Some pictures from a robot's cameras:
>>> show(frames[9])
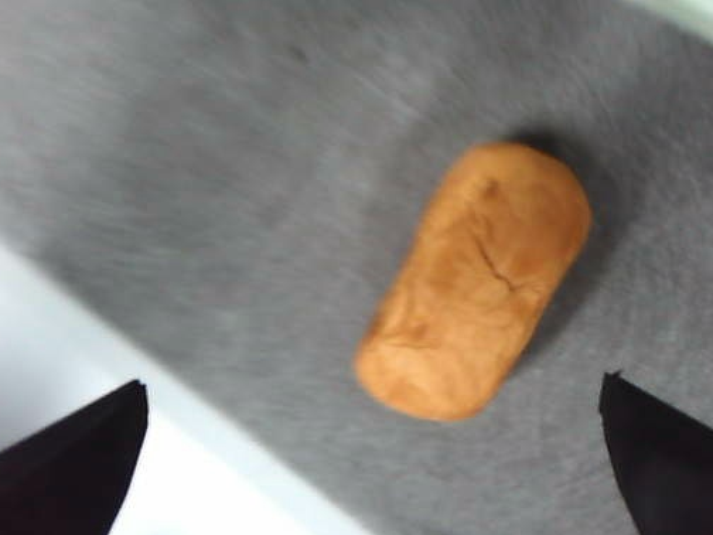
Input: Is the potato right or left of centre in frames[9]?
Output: Right
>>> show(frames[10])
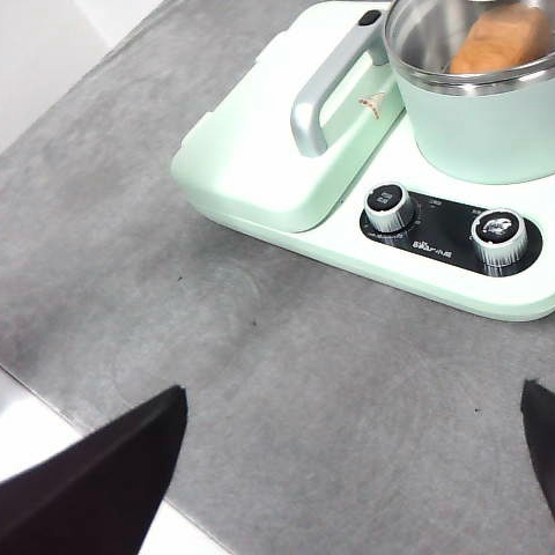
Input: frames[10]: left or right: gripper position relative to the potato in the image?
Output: Left
